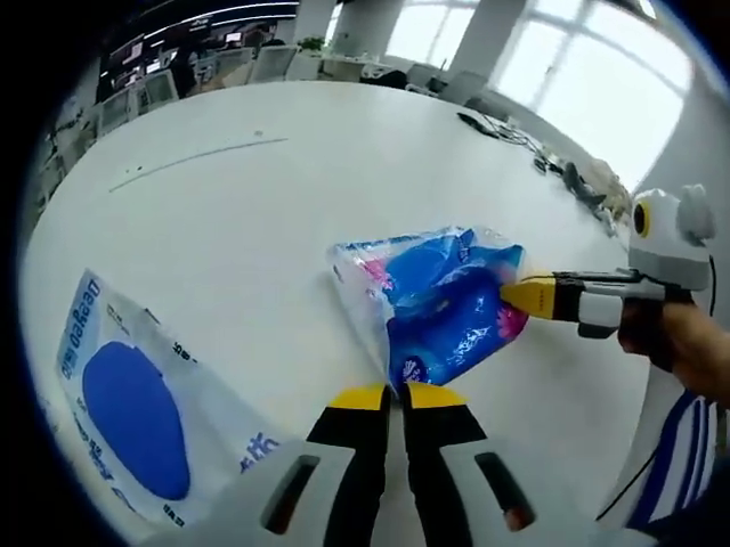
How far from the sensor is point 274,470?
0.048m

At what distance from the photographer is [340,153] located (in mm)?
269

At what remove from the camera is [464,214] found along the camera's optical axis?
0.255m

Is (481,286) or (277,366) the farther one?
(481,286)

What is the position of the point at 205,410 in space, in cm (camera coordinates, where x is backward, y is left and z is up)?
(-7.9, 8.8, -6.2)

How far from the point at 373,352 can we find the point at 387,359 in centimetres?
1.0

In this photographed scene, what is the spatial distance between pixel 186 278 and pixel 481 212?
12.07 inches

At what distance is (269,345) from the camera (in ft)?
0.403

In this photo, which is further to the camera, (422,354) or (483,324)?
(483,324)

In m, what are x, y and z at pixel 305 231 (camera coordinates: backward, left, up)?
(-0.179, 0.066, 0.039)

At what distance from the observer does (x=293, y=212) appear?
0.617ft

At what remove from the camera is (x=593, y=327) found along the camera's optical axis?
119 millimetres

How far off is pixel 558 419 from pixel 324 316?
0.657ft

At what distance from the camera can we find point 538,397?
0.146 meters

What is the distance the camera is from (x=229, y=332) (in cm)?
11.9

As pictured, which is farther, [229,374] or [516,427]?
[516,427]

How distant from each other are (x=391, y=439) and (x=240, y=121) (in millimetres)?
478

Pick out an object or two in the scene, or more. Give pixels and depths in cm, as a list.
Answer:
- large white worktop (285,205): 19.1 cm
